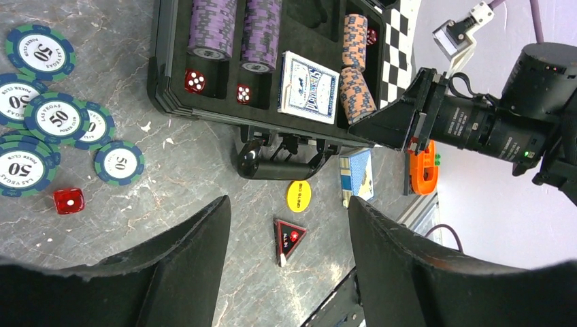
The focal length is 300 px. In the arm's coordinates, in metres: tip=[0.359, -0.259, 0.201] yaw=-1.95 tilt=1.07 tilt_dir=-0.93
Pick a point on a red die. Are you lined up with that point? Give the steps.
Red die: at (69, 197)
Where the gripper would land if it went straight down: (157, 178)
Error right in the picture ≈ -0.072 m
Error up in the picture ≈ -0.009 m
Picture right, in the arm's axes = (cos(yaw), sin(yaw)) = (cos(-1.95), sin(-1.95)) = (-0.370, -0.929)
Picture up, in the arm's axes = (-sin(yaw), cos(yaw)) = (0.929, -0.370)
Move = error right × picture right + error up × picture up = -0.072 × (-0.370, -0.929) + (-0.009) × (0.929, -0.370) = (0.018, 0.070) m
Target = tip + move = (0.359, -0.259) + (0.018, 0.070) = (0.377, -0.189) m
Distance to move = √(0.018² + 0.070²) = 0.072 m
Lined up (within 0.02 m)? 0.072 ≥ 0.02, so no
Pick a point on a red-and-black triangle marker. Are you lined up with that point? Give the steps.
Red-and-black triangle marker: at (289, 233)
Where the gripper would land if it went straight down: (157, 178)
Error right in the picture ≈ 0.174 m
Error up in the picture ≈ -0.087 m
Picture right, in the arm's axes = (cos(yaw), sin(yaw)) = (cos(-1.95), sin(-1.95)) = (-0.370, -0.929)
Picture up, in the arm's axes = (-sin(yaw), cos(yaw)) = (0.929, -0.370)
Move = error right × picture right + error up × picture up = 0.174 × (-0.370, -0.929) + (-0.087) × (0.929, -0.370) = (-0.145, -0.129) m
Target = tip + move = (0.359, -0.259) + (-0.145, -0.129) = (0.214, -0.388) m
Distance to move = √((-0.145)² + (-0.129)²) = 0.194 m
Lined up (within 0.02 m)? 0.194 ≥ 0.02, so no
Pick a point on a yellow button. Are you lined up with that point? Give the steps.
Yellow button: at (299, 193)
Where the gripper would land if it went straight down: (157, 178)
Error right in the picture ≈ 0.196 m
Error up in the picture ≈ -0.034 m
Picture right, in the arm's axes = (cos(yaw), sin(yaw)) = (cos(-1.95), sin(-1.95)) = (-0.370, -0.929)
Picture up, in the arm's axes = (-sin(yaw), cos(yaw)) = (0.929, -0.370)
Move = error right × picture right + error up × picture up = 0.196 × (-0.370, -0.929) + (-0.034) × (0.929, -0.370) = (-0.104, -0.170) m
Target = tip + move = (0.359, -0.259) + (-0.104, -0.170) = (0.255, -0.429) m
Distance to move = √((-0.104)² + (-0.170)²) = 0.199 m
Lined up (within 0.02 m)? 0.199 ≥ 0.02, so no
